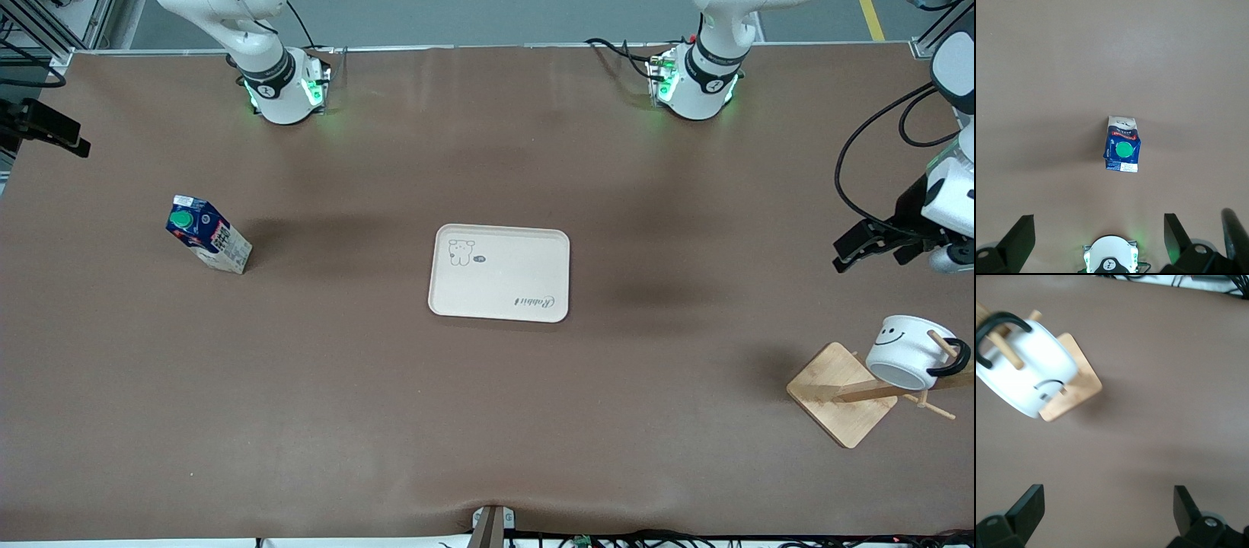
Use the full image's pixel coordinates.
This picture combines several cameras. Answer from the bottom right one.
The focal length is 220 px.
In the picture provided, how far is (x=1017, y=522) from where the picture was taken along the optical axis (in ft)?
0.38

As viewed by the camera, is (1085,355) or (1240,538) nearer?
(1240,538)

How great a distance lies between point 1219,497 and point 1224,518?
0.05m

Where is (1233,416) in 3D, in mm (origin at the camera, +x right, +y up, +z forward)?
(290, -13, 511)

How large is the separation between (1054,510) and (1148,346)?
0.45 meters

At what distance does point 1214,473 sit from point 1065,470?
1.156 ft

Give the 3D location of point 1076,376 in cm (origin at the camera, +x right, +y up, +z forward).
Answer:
(-8.4, 8.3, 53.1)

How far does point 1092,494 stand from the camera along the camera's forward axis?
0.52 m

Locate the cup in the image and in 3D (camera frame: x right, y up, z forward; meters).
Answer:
(1032, 375), at (-0.088, 0.040, 0.248)

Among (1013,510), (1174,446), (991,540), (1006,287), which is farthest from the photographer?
(1006,287)

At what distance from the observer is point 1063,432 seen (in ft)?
1.74

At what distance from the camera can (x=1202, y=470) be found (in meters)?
0.51

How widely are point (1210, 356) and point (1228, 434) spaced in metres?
0.19

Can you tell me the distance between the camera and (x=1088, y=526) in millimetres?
514

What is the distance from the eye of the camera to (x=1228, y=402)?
51.4 centimetres

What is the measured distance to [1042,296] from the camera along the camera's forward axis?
0.56 m

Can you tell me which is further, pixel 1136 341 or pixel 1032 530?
pixel 1136 341

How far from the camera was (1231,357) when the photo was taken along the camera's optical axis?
1.706ft
